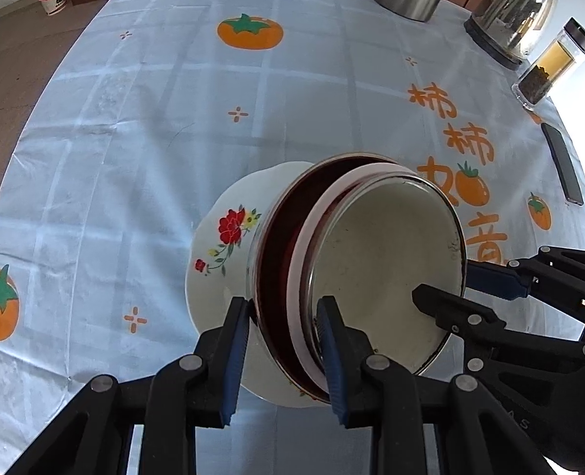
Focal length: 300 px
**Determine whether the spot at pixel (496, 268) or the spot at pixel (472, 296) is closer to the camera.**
Looks like the spot at pixel (496, 268).

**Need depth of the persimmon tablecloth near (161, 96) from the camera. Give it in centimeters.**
That's 27.8 cm.

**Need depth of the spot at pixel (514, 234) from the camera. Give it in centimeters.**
Approximately 29.7 cm.

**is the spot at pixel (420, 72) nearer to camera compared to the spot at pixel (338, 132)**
Nope.

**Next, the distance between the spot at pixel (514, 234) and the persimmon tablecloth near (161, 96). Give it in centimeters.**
roughly 44.4 cm

